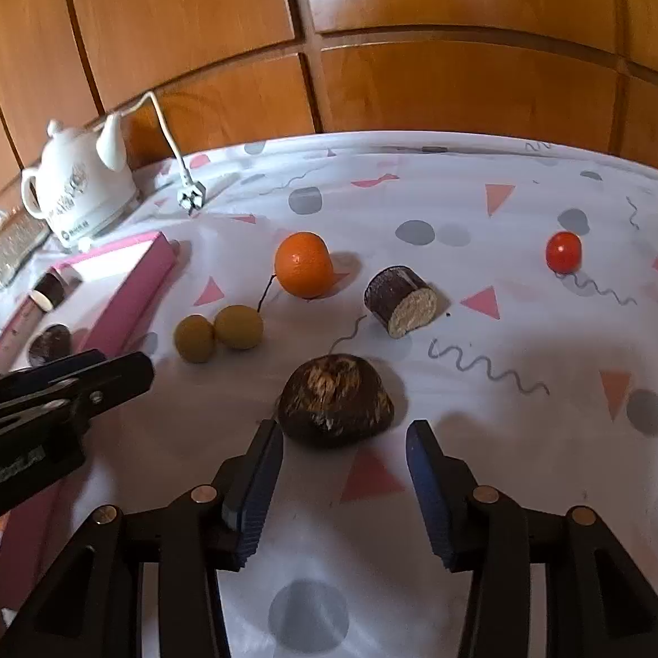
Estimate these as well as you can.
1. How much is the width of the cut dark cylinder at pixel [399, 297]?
approx. 31 millimetres
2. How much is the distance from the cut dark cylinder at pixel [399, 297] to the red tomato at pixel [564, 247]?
approx. 131 millimetres
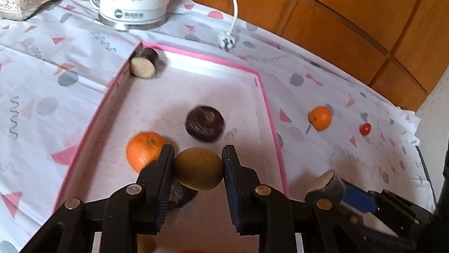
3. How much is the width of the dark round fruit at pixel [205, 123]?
approx. 42 millimetres
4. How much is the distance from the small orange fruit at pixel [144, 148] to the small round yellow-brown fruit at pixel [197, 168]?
approx. 68 millimetres
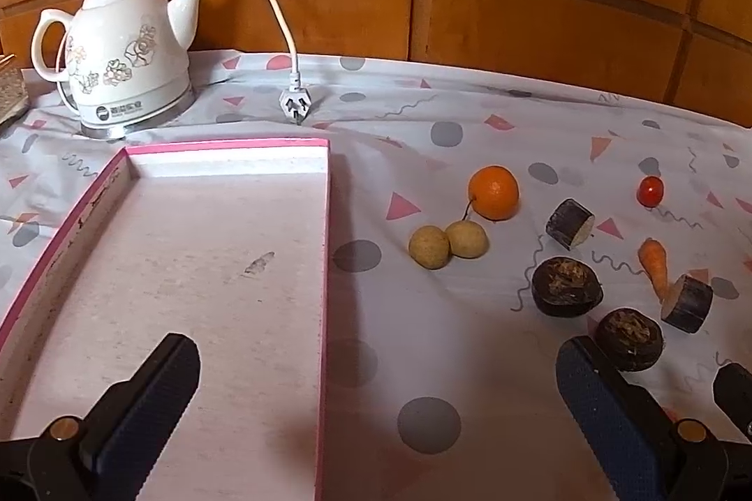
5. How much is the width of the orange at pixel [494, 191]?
approx. 39 millimetres
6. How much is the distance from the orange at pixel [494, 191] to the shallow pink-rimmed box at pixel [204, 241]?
approx. 213 millimetres
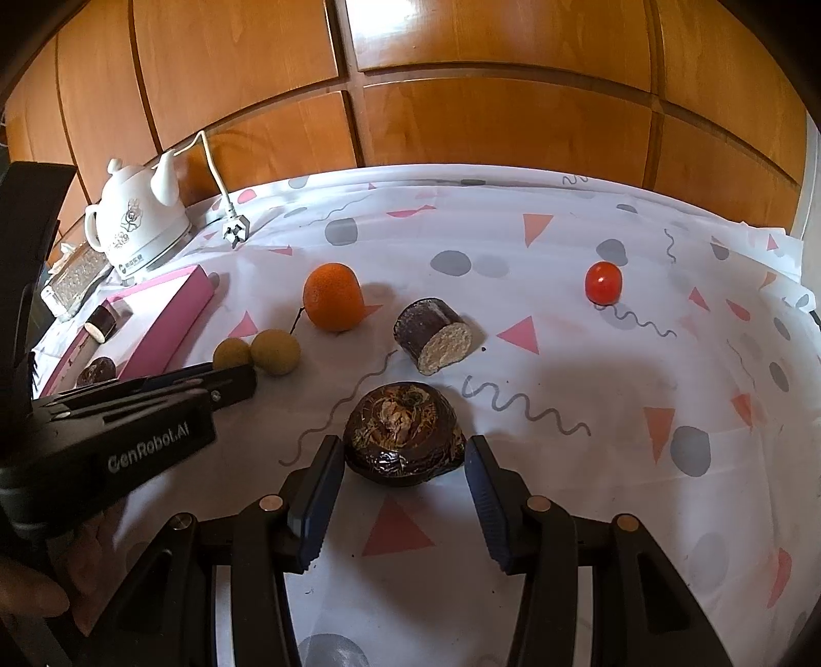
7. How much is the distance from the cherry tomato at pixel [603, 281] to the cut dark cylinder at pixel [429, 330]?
approx. 129 millimetres
